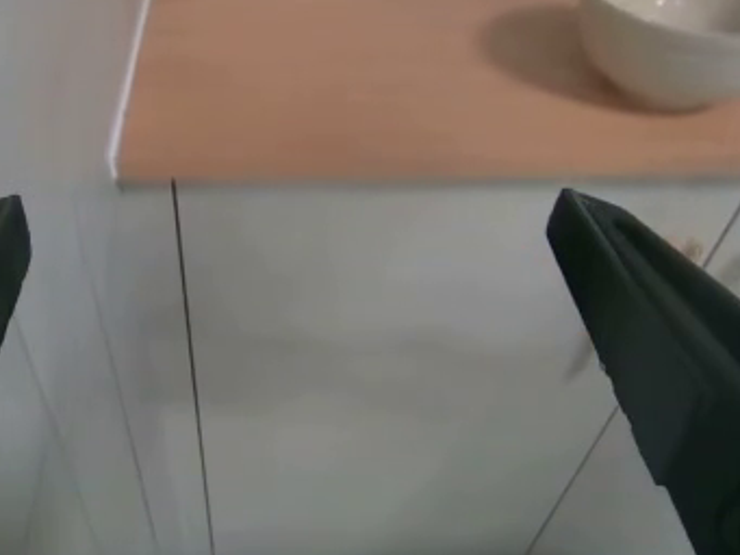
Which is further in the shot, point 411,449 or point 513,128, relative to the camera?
point 411,449

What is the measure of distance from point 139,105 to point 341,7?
22.0 centimetres

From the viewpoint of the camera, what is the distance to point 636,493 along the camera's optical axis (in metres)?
0.739

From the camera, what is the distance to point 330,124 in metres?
0.440

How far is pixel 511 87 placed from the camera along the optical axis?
19.78 inches

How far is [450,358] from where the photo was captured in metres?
0.545

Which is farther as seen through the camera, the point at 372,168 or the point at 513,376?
the point at 513,376

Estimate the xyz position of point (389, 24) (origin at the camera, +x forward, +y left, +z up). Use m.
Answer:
(0.566, -0.013, 0.201)

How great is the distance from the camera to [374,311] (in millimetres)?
498

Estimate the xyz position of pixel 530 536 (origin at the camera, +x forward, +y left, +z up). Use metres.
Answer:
(0.790, -0.162, -0.271)

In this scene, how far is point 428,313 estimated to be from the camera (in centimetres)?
50.6

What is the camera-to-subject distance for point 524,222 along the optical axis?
45.3 centimetres

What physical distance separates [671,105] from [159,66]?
34.2 cm

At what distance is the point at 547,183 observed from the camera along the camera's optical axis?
0.438 m

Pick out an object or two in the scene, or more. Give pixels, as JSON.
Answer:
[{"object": "bowl", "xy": [704, 20]}]

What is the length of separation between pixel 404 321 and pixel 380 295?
0.108 ft

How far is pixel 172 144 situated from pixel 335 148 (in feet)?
0.323

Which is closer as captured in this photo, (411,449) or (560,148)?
(560,148)
